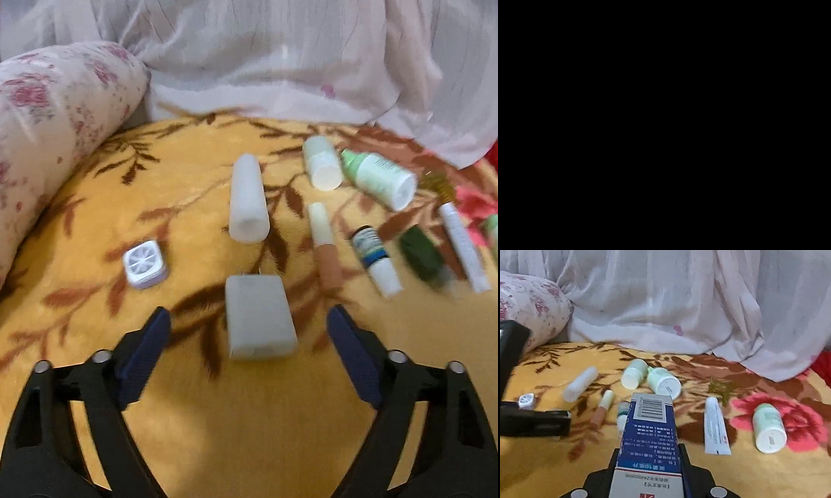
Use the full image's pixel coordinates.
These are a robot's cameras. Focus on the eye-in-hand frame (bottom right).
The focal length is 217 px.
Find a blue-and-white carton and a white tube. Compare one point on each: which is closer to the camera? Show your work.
Blue-and-white carton: pixel (648, 473), depth ≈ 9.2 cm
White tube: pixel (715, 426), depth ≈ 31.5 cm
Depths: 9.2 < 31.5
Closer: blue-and-white carton
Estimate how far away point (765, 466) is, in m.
0.25
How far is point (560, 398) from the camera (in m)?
0.38
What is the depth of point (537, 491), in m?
0.18
